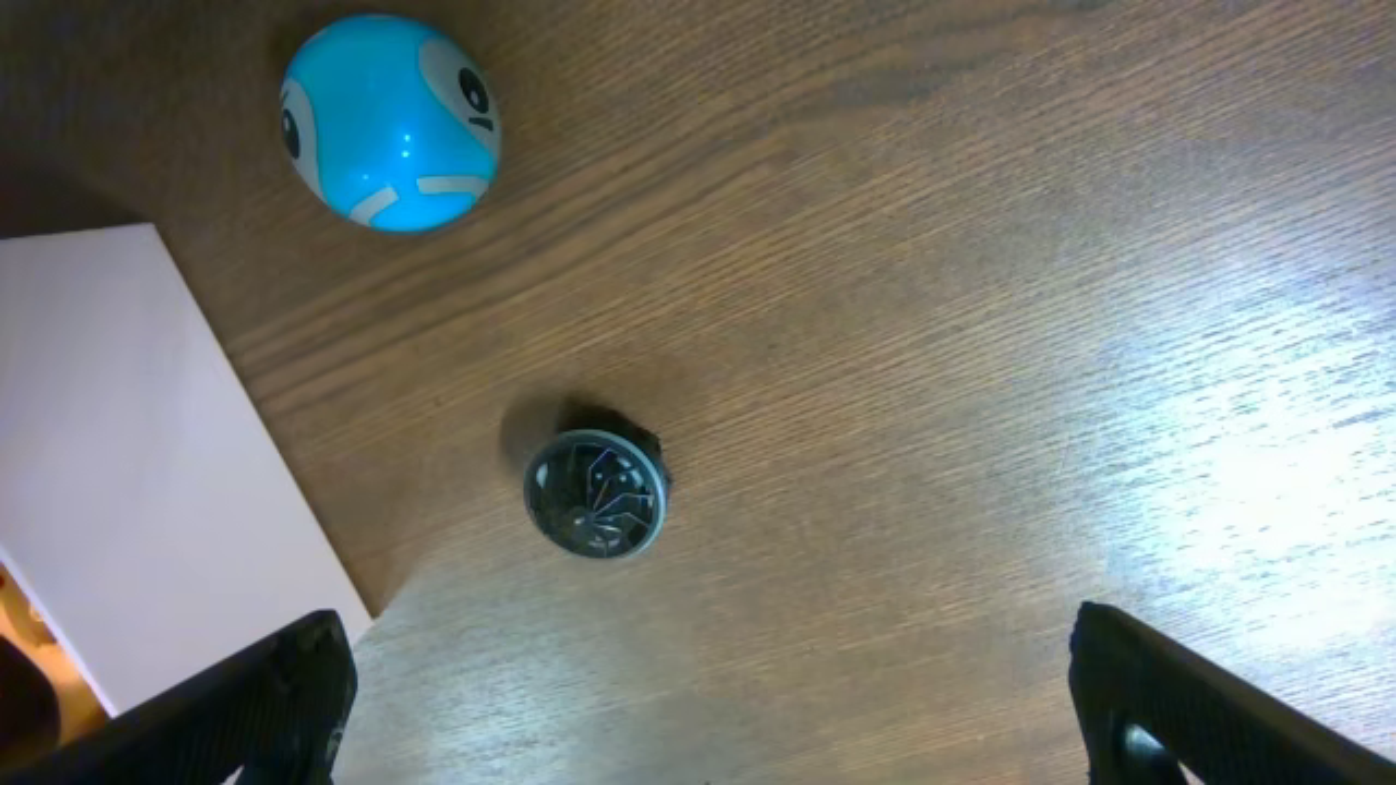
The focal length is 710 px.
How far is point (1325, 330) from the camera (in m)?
0.220
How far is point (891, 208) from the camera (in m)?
0.228
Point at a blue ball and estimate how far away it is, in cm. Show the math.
Pixel: (389, 112)
Endpoints: (282, 123), (498, 123)
Span in pixels = 498 − 282 = 216 px
Real span ≈ 5.8 cm
Depth = focal length × real span ÷ span in pixels = 710 × 5.8 ÷ 216 = 19.1 cm
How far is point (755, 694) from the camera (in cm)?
29.9
